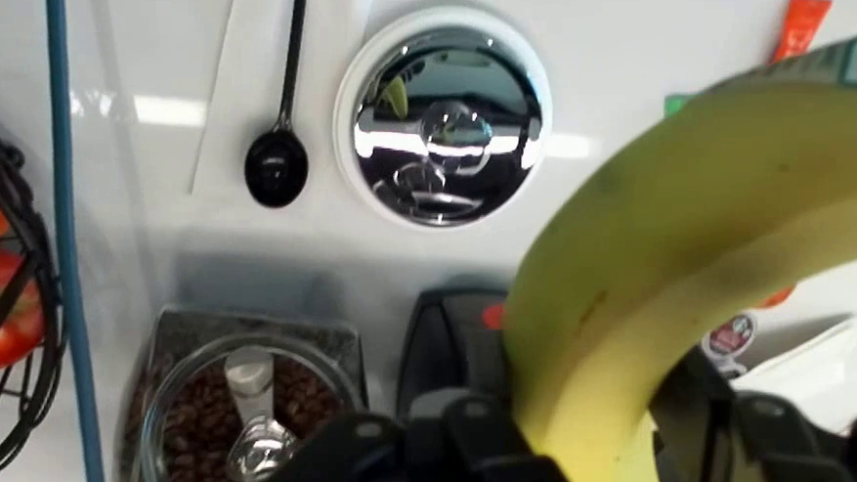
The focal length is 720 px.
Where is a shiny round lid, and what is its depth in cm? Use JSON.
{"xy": [452, 104], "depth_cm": 46.3}
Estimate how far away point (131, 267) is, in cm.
48.6
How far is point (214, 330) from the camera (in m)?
0.426
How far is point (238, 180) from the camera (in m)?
0.474
